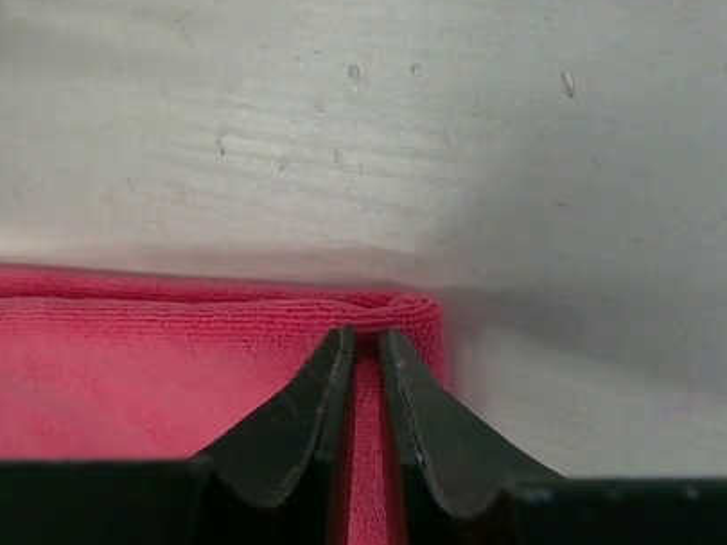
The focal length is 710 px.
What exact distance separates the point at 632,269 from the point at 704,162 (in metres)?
0.026

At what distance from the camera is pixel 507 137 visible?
0.140 m

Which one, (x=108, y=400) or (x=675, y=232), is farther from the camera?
(x=108, y=400)

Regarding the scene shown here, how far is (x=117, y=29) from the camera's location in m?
0.165

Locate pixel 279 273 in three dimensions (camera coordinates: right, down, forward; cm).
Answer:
(-2.1, 0.0, 17.8)

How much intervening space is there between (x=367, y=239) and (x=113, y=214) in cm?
7.4

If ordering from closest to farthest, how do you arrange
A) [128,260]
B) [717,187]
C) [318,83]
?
[717,187], [318,83], [128,260]

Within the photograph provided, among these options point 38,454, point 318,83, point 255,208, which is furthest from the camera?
point 38,454

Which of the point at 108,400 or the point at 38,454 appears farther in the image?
the point at 38,454

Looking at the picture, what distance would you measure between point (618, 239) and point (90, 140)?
0.433 feet

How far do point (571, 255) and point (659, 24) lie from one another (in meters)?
0.048

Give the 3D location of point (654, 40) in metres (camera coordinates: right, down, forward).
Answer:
(0.051, -0.041, 0.123)

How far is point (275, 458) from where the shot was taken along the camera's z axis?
8.1cm

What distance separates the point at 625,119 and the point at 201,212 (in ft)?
0.337

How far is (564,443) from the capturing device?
0.545ft

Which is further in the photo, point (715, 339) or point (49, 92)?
point (49, 92)

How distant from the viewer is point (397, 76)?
0.144 meters

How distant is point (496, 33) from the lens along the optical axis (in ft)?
0.435

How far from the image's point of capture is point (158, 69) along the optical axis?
6.52 inches

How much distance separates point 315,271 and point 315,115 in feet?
0.127

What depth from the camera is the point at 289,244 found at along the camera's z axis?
17.2 centimetres

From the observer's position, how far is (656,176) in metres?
0.132

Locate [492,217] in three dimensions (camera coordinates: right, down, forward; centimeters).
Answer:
(2.7, -1.2, 14.9)
